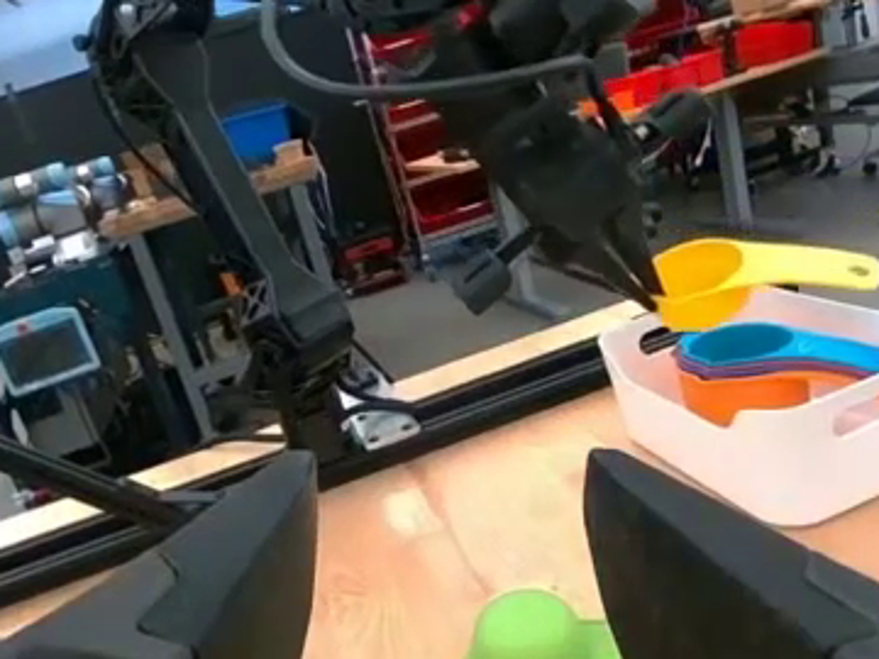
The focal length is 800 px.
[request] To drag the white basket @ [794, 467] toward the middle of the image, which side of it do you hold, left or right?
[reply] Left
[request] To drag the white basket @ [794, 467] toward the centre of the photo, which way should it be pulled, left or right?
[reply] Left
